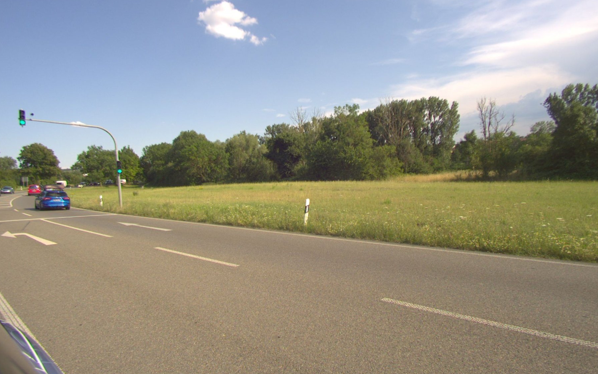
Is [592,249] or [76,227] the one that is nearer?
[592,249]

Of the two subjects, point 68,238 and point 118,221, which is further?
point 118,221

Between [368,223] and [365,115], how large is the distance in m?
48.7

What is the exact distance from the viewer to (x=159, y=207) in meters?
18.8

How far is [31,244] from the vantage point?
891cm

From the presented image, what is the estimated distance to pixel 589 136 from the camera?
107ft

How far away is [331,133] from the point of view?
63.6 metres

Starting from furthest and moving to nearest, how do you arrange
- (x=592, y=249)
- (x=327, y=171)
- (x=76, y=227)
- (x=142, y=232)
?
(x=327, y=171) > (x=76, y=227) > (x=142, y=232) > (x=592, y=249)

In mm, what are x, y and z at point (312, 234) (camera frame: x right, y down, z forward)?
(408, 1382, 9857)

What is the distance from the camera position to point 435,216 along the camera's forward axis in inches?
416

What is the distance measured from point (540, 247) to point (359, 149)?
49530mm

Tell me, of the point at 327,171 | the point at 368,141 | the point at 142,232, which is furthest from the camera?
the point at 327,171

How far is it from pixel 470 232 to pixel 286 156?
69.0 m

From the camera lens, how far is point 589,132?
32085 millimetres

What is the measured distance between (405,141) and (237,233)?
6978 cm

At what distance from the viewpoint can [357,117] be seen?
55055 millimetres

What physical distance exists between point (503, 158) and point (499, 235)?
36285mm

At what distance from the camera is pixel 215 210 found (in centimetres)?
1368

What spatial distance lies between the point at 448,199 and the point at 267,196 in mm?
10637

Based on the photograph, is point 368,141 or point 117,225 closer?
point 117,225

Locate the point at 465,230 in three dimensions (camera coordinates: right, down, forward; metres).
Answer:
(4.12, 1.04, 8.26)

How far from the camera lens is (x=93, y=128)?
70.5 ft

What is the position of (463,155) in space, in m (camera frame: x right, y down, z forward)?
(28.45, -5.19, 57.55)
